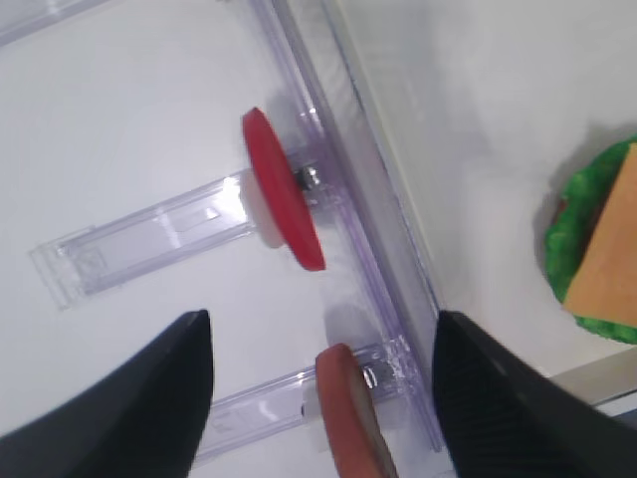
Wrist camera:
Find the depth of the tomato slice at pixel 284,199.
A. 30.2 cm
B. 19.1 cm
B. 19.1 cm
